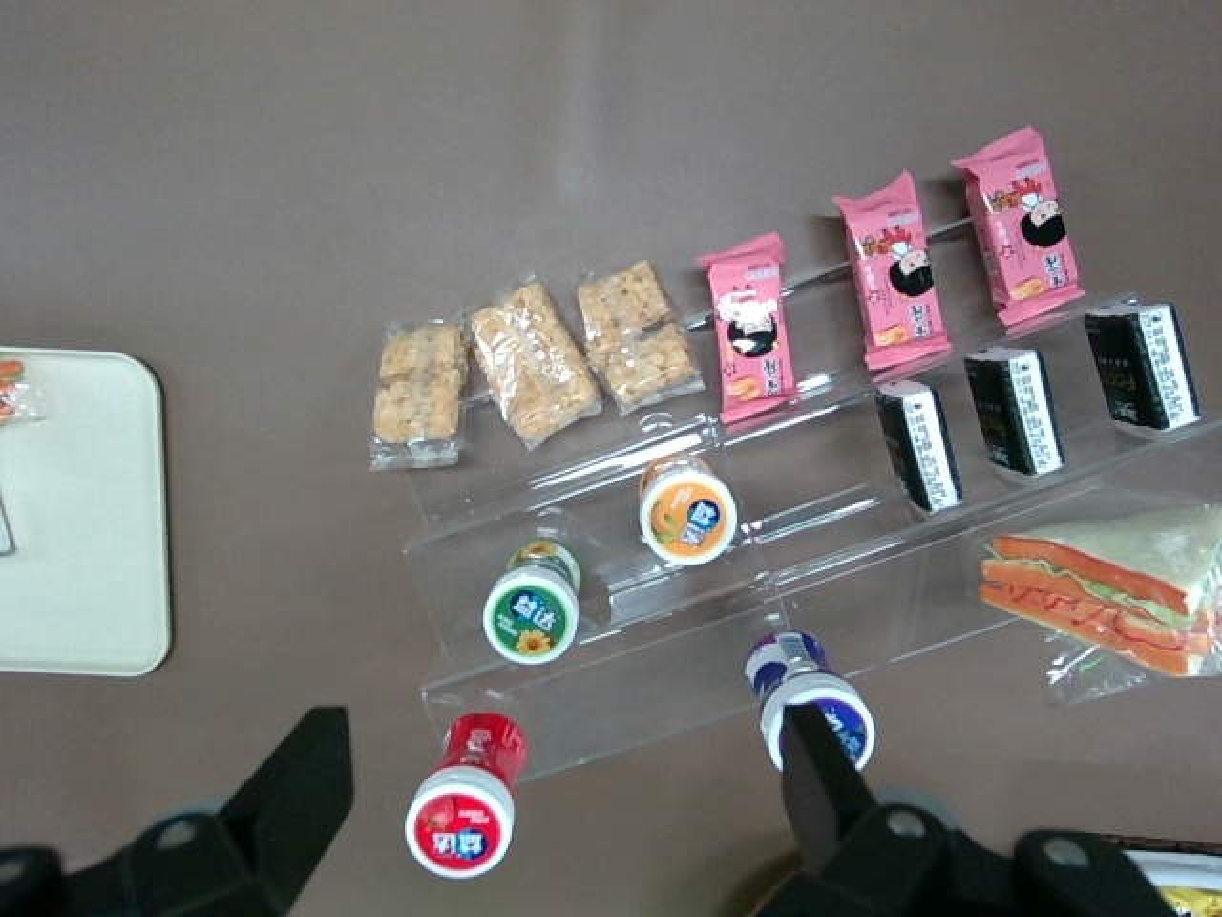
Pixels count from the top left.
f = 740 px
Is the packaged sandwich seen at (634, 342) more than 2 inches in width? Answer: yes
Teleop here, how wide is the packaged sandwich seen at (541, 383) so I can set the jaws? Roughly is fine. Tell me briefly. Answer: Something like 3 inches.
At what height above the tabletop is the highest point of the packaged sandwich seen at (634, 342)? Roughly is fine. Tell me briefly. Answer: Its top is 2 inches up.
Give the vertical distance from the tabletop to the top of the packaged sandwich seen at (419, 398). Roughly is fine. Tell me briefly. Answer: Its top is 2 inches up.
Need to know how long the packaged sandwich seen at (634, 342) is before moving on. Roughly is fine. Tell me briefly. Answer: Maybe 4 inches.
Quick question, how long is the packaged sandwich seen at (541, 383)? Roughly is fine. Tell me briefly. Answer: Approximately 4 inches.
